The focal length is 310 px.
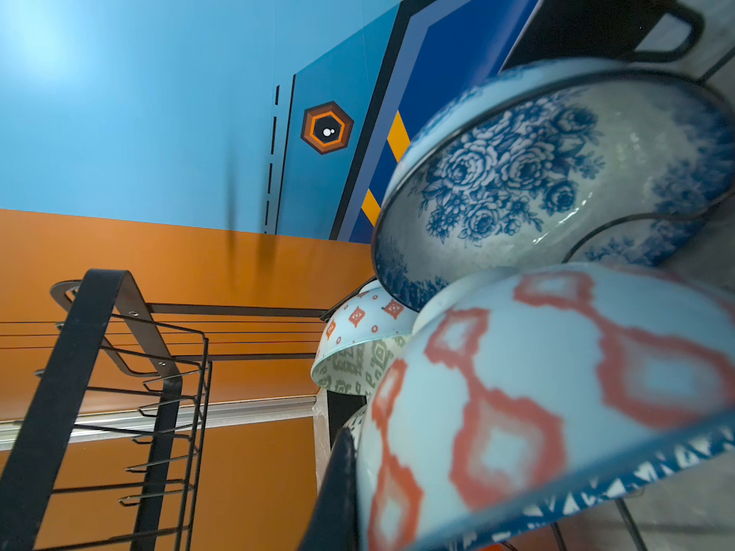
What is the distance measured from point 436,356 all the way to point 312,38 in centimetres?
23.7

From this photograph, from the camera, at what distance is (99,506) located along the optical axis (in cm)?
64.7

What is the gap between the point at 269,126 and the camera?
26.2cm

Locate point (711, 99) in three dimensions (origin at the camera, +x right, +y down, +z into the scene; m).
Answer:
(0.087, -0.041, 0.077)

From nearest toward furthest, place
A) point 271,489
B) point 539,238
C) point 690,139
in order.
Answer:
point 690,139, point 539,238, point 271,489

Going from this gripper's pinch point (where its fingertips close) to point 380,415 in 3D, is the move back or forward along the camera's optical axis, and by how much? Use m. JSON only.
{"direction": "back", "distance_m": 0.024}

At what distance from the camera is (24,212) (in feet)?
0.940

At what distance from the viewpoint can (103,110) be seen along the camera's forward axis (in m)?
0.232

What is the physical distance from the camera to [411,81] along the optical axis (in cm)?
25.1

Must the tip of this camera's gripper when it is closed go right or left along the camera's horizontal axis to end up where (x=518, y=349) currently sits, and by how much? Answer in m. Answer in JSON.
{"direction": "right", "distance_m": 0.029}

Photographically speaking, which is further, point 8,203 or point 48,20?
point 8,203

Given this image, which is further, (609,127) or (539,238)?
(539,238)

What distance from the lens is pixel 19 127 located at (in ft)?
0.756

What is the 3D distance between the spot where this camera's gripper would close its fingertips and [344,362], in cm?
13.1

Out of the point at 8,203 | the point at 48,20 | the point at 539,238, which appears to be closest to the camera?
the point at 539,238

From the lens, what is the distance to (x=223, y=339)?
0.541 m

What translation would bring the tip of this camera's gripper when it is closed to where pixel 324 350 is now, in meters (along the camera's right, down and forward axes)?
(-0.025, -0.005, 0.094)

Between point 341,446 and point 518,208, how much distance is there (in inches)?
4.59

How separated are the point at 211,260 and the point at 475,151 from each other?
0.352 metres

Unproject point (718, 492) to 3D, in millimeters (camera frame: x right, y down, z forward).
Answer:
(125, 72, 112)

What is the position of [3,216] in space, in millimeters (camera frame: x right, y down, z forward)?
(-340, -51, 286)

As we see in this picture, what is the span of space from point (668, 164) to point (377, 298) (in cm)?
13.5

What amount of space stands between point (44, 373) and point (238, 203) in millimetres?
215

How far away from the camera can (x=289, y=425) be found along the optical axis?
839 millimetres

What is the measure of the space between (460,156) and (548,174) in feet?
0.129

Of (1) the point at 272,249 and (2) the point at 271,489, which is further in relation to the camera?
(2) the point at 271,489

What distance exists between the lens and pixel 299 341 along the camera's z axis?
1.954ft
